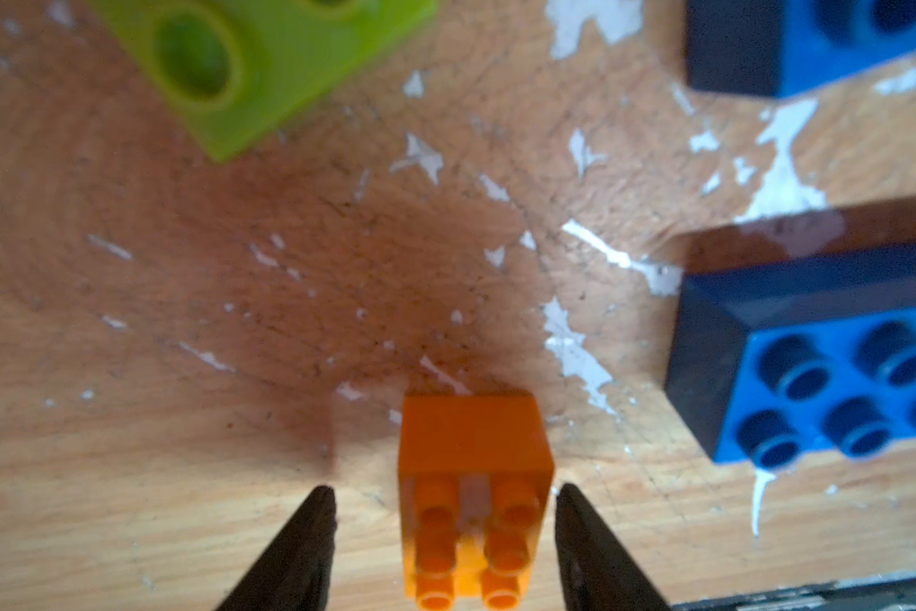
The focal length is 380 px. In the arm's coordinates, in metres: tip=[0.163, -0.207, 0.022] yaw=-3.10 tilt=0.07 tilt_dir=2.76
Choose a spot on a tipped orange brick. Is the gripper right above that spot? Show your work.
Tipped orange brick: at (473, 439)
Going straight down, the gripper lands at: (442, 471)
Gap right in the picture ≈ 0.007 m
Gap up in the picture ≈ 0.025 m
Picture right, in the arm's axes = (cos(yaw), sin(yaw)) = (cos(-3.10), sin(-3.10)) = (-0.999, -0.042)
Picture up, in the arm's axes = (-sin(yaw), cos(yaw)) = (0.042, -0.999)
Move = gap right × picture right + gap up × picture up = 0.007 × (-0.999, -0.042) + 0.025 × (0.042, -0.999) = (-0.006, -0.025) m
Target = tip + move = (0.163, -0.207) + (-0.006, -0.025) = (0.157, -0.232) m
Length of the move = √((-0.006)² + (-0.025)²) = 0.026 m
Lined up (within 0.02 m)? 0.026 ≥ 0.02, so no
